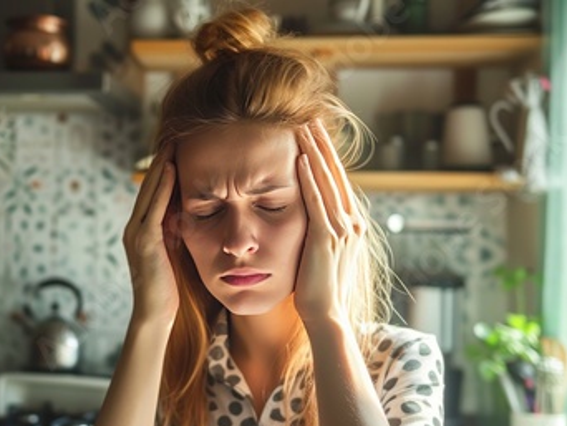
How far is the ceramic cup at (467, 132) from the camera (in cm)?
222.5
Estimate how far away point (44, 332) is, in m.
2.375
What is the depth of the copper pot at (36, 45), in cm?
219.5
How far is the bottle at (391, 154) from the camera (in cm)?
224.0
